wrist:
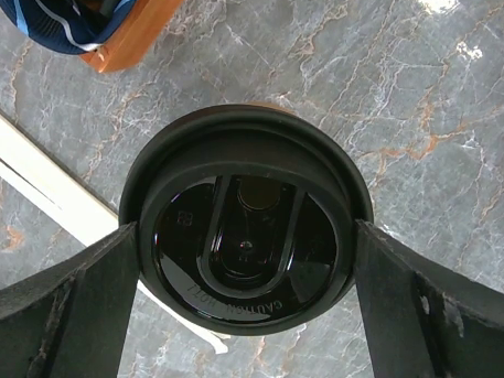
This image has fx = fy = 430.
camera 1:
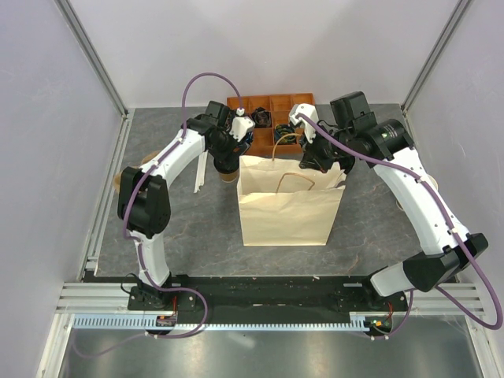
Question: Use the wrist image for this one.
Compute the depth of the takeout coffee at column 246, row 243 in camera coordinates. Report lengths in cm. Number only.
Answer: 15.0

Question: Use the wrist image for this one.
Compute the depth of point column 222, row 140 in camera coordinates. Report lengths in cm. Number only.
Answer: 14.0

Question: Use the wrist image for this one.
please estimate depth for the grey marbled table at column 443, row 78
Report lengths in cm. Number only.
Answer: 21.7

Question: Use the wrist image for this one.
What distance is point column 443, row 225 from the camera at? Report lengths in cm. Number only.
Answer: 24.7

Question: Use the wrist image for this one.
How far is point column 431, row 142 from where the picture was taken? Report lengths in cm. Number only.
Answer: 23.0

